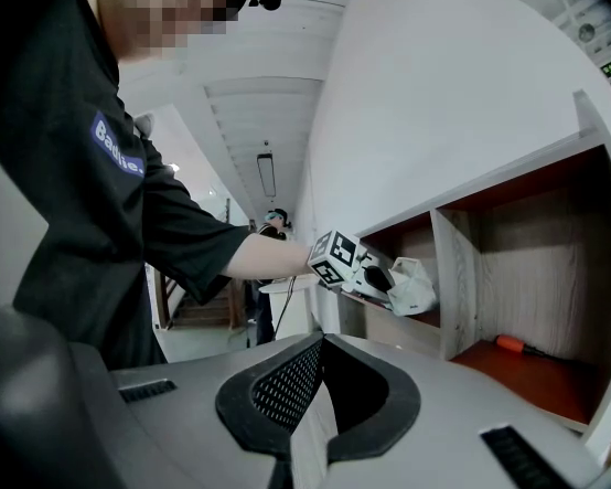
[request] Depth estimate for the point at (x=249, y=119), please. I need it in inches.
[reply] approximately 63.9 inches
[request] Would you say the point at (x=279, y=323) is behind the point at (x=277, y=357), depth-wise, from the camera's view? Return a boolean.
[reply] true
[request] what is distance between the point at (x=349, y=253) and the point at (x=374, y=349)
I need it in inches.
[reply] approximately 8.5 inches
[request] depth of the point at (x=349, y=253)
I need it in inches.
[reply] approximately 11.3 inches
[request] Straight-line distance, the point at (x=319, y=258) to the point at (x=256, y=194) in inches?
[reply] approximately 136.8 inches
